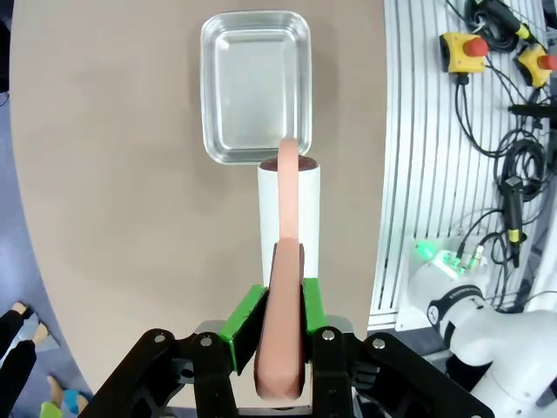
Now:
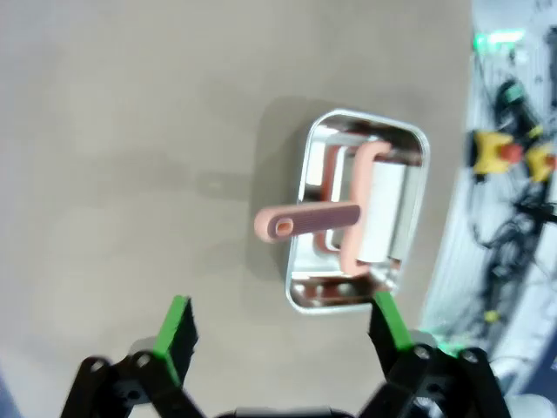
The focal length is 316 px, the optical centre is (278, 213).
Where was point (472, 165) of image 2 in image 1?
[446, 69]
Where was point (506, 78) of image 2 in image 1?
out of view
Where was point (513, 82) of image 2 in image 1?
out of view
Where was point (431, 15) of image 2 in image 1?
out of view
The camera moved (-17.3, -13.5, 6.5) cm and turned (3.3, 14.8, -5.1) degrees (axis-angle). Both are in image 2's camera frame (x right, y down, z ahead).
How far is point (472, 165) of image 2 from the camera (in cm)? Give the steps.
Same point in image 1: (446, 69)
Lens distortion: too large to triangulate
Depth ≈ 54.9 cm
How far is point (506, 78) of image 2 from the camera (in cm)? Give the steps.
Same point in image 1: out of view, so can't triangulate
Depth ≈ 52.7 cm
